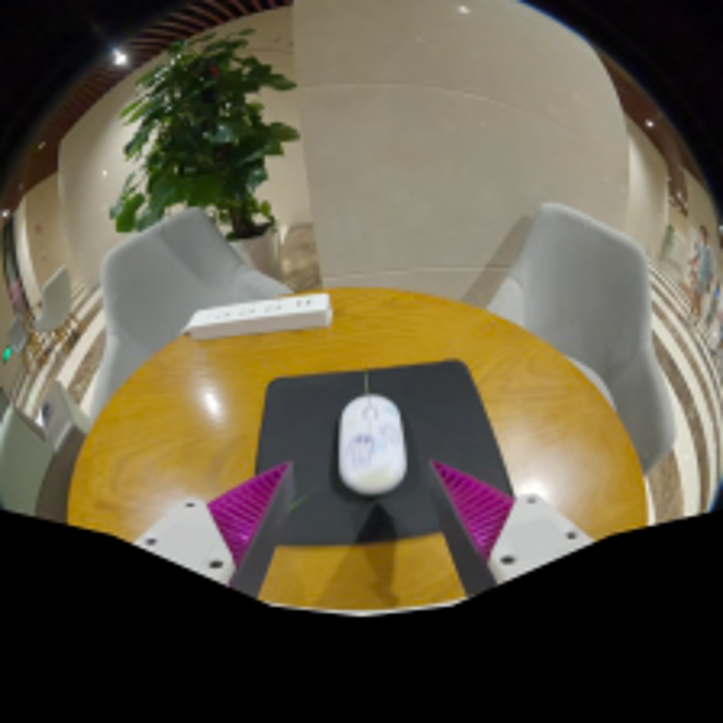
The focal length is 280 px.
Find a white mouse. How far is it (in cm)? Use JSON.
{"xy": [372, 456], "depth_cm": 23.3}
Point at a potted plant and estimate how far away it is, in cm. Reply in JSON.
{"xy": [185, 159], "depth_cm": 87.2}
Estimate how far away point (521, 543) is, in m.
0.067
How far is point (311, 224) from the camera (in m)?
3.153
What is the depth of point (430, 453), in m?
0.261
